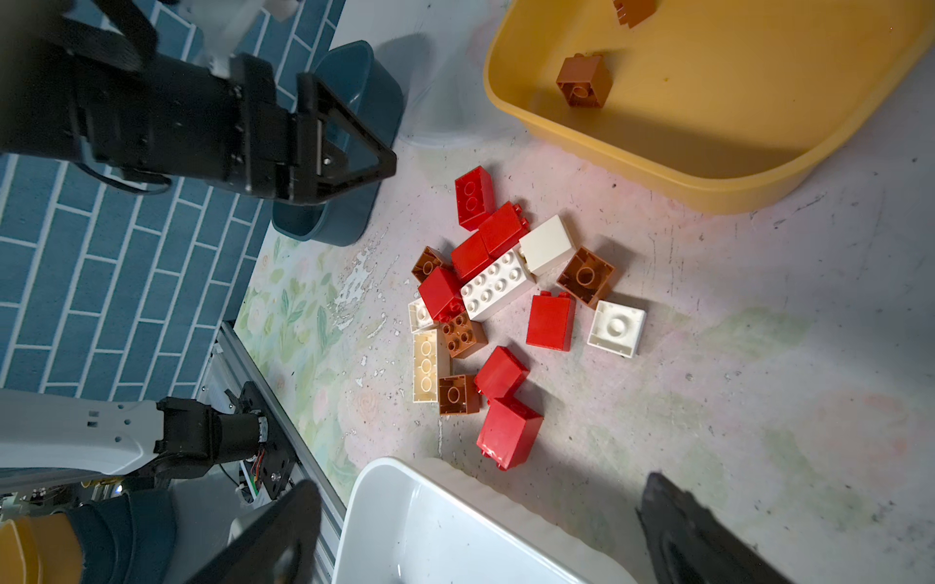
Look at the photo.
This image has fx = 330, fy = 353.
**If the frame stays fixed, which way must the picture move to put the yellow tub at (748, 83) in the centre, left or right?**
Left

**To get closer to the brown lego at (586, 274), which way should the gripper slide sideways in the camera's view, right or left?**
Right

